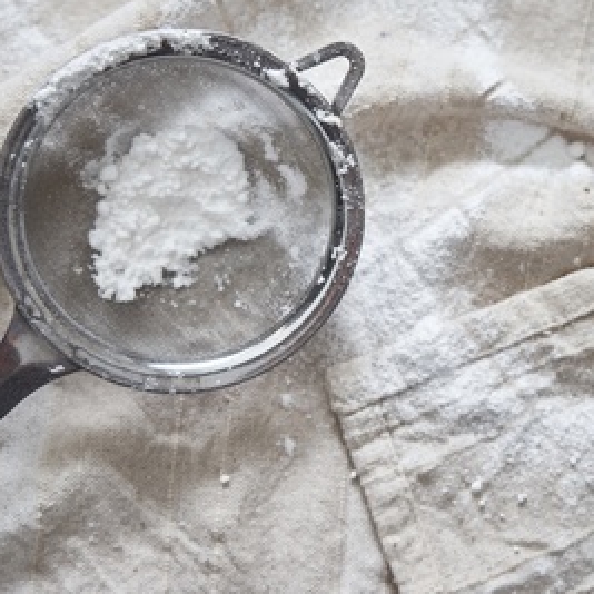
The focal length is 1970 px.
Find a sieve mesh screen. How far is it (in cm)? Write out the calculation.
Pixel: (223, 270)
Endpoints: (23, 223), (334, 196)
Apparent span = sqrt((334 - 23)^2 + (223 - 196)^2) = 312 px
Physical span: about 6.8 cm
Distance from the camera = focal length * physical span / apparent span = 1970 * 6.8 / 312 = 42.9 cm
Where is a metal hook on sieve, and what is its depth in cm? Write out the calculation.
Pixel: (350, 74)
Endpoints: (312, 52), (357, 85)
Apparent span = sqrt((357 - 312)^2 + (85 - 52)^2) = 56 px
Physical span: about 1.2 cm
Distance from the camera = focal length * physical span / apparent span = 1970 * 1.2 / 56 = 42.2 cm
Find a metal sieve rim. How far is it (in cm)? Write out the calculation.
Pixel: (259, 345)
Endpoints: (10, 288), (343, 136)
Apparent span = sqrt((343 - 10)^2 + (288 - 136)^2) = 366 px
Physical span: about 7.8 cm
Distance from the camera = focal length * physical span / apparent span = 1970 * 7.8 / 366 = 42.0 cm
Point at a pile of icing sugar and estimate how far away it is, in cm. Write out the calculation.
Pixel: (165, 208)
Endpoints: (94, 276), (232, 143)
Apparent span = sqrt((232 - 94)^2 + (276 - 143)^2) = 192 px
Physical span: about 4.1 cm
Distance from the camera = focal length * physical span / apparent span = 1970 * 4.1 / 192 = 42.1 cm
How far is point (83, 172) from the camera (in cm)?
42.5
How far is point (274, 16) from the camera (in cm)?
44.1
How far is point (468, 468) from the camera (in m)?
0.432
